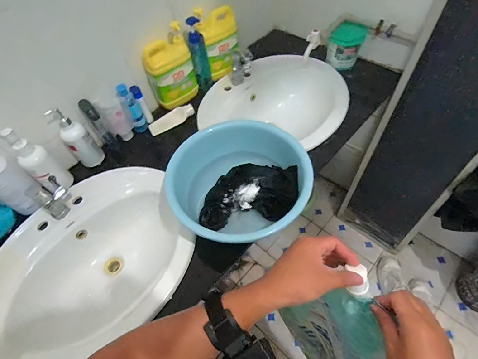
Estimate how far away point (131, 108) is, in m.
0.847
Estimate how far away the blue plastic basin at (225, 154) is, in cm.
67.2
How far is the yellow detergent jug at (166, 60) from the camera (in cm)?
88.1
